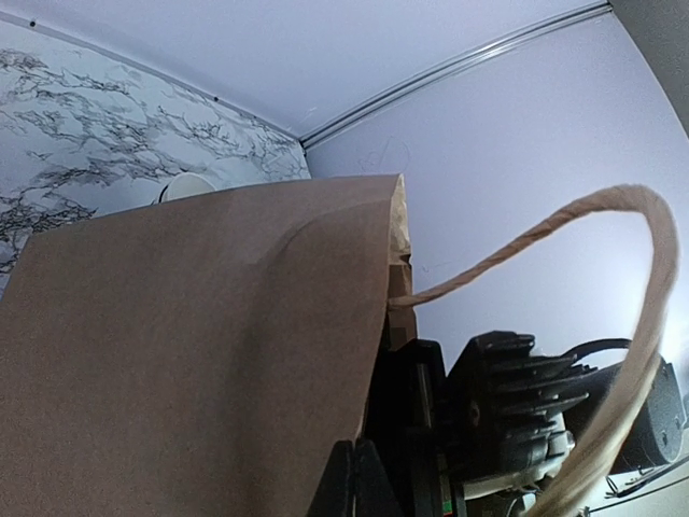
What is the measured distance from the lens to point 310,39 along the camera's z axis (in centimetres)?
61.6

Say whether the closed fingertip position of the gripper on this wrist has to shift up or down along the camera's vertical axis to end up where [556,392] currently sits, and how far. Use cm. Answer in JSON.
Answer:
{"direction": "up", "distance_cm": 2.2}

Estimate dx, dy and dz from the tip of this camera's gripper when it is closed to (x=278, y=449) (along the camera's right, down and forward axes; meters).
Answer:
(-0.024, 0.005, 0.011)

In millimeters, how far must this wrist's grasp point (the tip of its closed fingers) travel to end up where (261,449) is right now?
34

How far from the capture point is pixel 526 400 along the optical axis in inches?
3.05

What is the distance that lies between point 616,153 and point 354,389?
0.88m

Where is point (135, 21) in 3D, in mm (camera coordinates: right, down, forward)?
(-339, -383, 411)

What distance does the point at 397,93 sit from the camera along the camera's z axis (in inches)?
34.39

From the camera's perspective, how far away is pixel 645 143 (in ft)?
2.06

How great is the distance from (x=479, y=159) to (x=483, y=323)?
1.270 feet

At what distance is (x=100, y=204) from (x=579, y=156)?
916 millimetres

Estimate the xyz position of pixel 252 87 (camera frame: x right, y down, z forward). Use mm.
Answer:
(-211, -380, 696)

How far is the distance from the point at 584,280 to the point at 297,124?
808 millimetres

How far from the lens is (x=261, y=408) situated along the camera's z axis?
0.12 metres

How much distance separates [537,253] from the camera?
75.1cm

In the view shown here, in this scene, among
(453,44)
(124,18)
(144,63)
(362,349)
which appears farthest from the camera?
(453,44)

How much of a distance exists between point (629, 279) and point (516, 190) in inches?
13.42

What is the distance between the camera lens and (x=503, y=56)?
773 mm

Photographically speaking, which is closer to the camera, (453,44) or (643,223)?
(643,223)

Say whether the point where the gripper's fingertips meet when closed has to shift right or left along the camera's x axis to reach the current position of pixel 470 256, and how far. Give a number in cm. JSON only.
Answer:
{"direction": "right", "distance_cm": 27.8}

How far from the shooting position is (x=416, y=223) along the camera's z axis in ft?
2.87

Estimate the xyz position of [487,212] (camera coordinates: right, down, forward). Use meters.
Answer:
(0.316, -0.123, 0.801)

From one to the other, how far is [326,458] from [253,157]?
0.70 m

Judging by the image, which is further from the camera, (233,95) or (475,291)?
(475,291)

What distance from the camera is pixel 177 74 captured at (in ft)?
1.83

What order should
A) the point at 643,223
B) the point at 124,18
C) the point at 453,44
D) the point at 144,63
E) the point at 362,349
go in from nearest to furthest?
the point at 362,349 < the point at 124,18 < the point at 144,63 < the point at 643,223 < the point at 453,44
